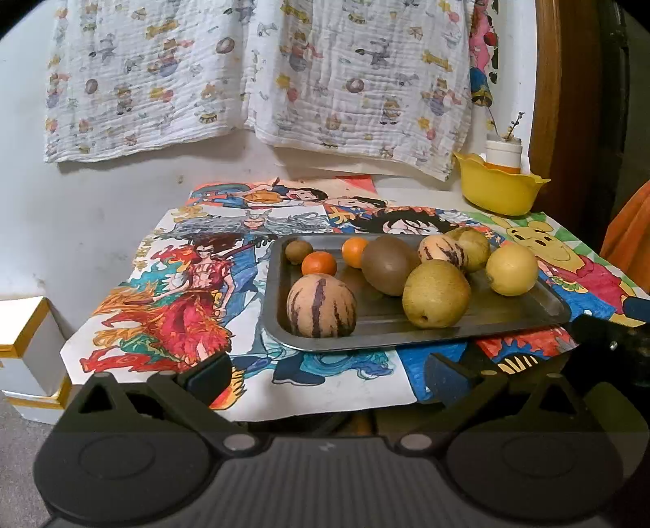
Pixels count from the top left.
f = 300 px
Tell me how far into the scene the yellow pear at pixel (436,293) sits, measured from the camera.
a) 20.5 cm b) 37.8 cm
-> a)
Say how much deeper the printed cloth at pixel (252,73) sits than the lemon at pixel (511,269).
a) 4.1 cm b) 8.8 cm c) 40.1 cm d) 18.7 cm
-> d)
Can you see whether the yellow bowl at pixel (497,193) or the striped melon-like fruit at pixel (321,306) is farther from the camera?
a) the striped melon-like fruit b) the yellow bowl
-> b)
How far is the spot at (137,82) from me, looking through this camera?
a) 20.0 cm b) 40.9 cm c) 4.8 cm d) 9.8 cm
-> b)
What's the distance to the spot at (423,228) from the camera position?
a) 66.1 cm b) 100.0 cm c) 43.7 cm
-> c)
